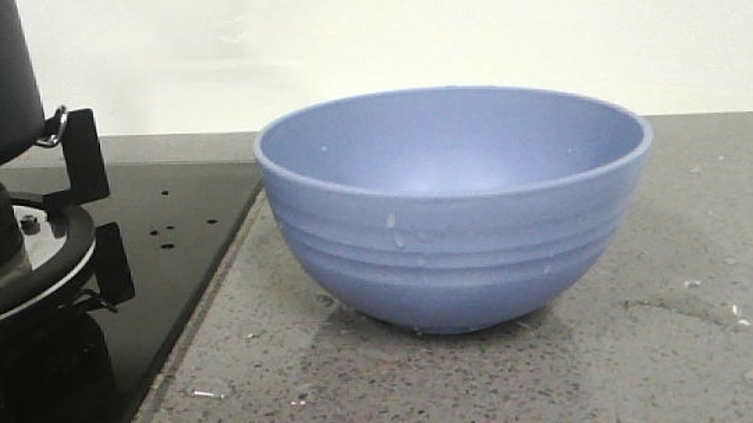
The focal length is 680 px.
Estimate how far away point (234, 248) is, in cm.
35.7
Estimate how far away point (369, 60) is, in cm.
53.6
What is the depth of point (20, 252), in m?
0.33
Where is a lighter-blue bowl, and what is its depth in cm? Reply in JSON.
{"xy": [455, 203], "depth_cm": 20.1}
